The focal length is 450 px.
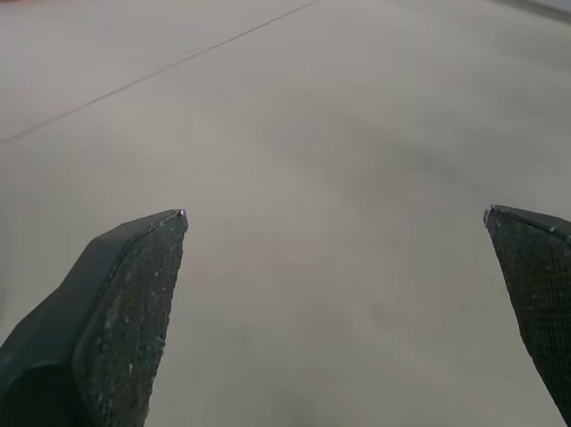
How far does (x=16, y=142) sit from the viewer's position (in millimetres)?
287

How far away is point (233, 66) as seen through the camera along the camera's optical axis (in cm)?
34.0

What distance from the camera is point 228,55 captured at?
1.155ft

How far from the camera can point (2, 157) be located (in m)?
0.28

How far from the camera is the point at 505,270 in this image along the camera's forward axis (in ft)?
0.31

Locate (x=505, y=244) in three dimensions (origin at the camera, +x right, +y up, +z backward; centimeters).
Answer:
(4.7, -0.7, -9.2)

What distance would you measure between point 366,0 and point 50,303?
431mm

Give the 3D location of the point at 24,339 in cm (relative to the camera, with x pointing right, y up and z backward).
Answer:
(-3.3, -1.6, -6.0)

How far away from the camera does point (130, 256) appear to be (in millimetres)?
73

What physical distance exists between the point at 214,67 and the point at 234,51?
0.03m

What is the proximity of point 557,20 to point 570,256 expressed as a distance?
0.41 m

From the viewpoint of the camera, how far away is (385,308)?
0.17 metres

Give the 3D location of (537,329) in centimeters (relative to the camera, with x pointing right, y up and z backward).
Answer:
(4.7, -2.2, -8.0)

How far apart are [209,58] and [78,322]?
322 mm

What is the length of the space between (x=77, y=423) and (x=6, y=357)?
0.040 feet

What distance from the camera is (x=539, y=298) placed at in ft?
0.26

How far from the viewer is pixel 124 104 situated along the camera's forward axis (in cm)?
31.0
